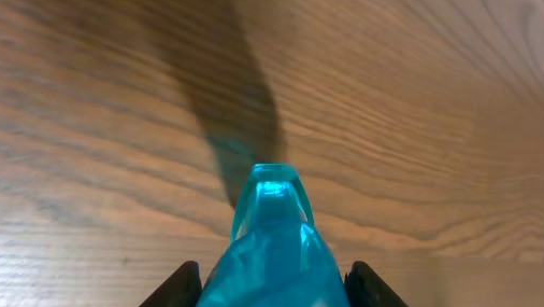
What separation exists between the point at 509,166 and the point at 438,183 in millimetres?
147

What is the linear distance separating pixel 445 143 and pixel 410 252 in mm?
111

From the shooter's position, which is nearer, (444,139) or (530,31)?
(444,139)

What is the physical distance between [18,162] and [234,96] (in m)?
0.113

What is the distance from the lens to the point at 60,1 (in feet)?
0.503

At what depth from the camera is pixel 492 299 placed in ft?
1.566

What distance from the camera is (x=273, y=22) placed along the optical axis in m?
0.214

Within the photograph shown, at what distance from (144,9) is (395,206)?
253 mm

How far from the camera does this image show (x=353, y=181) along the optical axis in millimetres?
279

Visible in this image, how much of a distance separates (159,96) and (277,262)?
134 millimetres

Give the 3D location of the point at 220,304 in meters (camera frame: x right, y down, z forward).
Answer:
(-0.010, 0.031, 0.071)

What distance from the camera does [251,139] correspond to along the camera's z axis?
0.722ft

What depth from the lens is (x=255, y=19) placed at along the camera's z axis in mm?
207

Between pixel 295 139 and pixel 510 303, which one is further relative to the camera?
pixel 510 303

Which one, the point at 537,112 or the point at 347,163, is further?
the point at 537,112

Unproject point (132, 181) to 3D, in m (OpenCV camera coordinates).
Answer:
(-0.074, 0.015, 0.185)

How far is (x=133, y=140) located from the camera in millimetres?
181

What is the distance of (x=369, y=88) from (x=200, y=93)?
0.137 meters

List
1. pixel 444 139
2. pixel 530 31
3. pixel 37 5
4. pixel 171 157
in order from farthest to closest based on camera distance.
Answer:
1. pixel 530 31
2. pixel 444 139
3. pixel 171 157
4. pixel 37 5

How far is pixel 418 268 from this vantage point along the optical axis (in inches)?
14.02

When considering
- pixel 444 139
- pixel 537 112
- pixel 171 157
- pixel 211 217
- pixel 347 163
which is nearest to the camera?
pixel 171 157

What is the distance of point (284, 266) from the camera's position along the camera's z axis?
0.251 ft

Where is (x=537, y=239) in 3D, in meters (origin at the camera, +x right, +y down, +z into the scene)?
(0.399, 0.130, 0.525)
